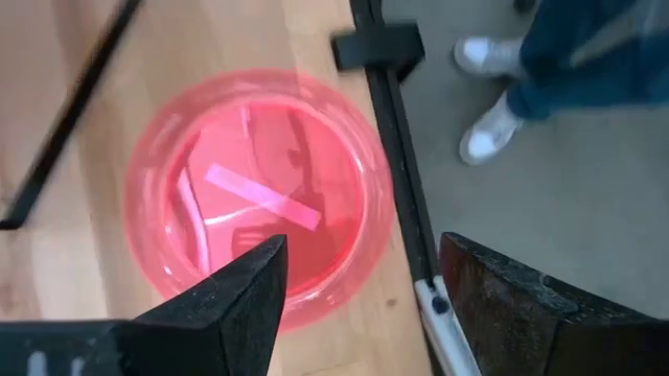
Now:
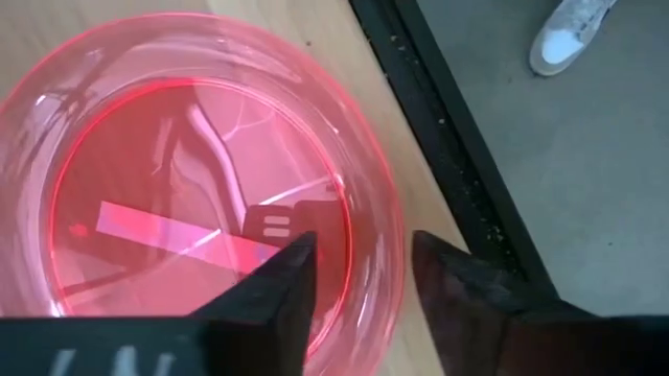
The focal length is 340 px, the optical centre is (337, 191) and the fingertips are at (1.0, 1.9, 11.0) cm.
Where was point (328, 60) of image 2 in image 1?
[356, 107]
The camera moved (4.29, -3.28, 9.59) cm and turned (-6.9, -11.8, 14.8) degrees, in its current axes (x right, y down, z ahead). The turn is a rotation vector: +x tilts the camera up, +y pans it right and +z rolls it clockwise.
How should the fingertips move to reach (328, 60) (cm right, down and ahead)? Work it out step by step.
Same point in image 1: (356, 107)
Lens distortion: small
With the camera's turn undone = (356, 107) rotated by (6.9, 11.8, -14.8) degrees = (400, 48)
Parallax in x = 400 - 328 = 72 px
Pixels from centre = 400 - 337 = 63 px
Depth = (focal length × move right - pixels from centre × move ahead) / parallax = (340 × 4.29 - 63 × 9.59) / 72 = (1458.6 - 604.17) / 72 = 854.43 / 72 = 11.9 cm
Right of the camera = (x - centre x) × depth / focal length = (328 - 337) × 11.9 / 340 = -0.3 cm
Down from the camera = (y - centre y) × depth / focal length = (60 - 191) × 11.9 / 340 = -4.6 cm
From the fingertips = (right, down, depth) - fingertips = (-0.3, -4.6, 11.9) - (1.0, 1.9, 11.0) = (-1.3, -6.5, 0.9) cm
Between the fingers? no
